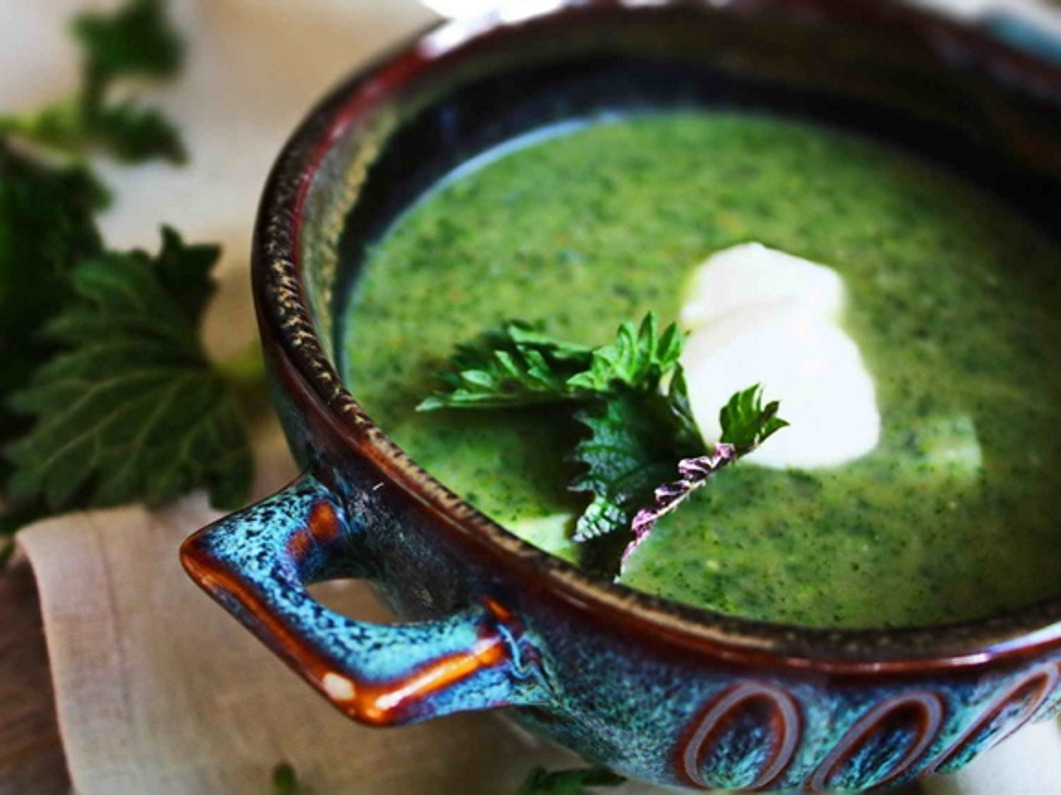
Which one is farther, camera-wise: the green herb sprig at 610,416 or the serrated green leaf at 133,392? the serrated green leaf
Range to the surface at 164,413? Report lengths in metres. approximately 0.359 m
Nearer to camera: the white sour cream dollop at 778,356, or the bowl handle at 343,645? the bowl handle
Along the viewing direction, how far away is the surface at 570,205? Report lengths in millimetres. approximately 374 mm
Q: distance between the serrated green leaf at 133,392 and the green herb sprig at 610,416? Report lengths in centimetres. approximately 9.0 cm
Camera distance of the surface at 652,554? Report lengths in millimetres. approximately 308 mm
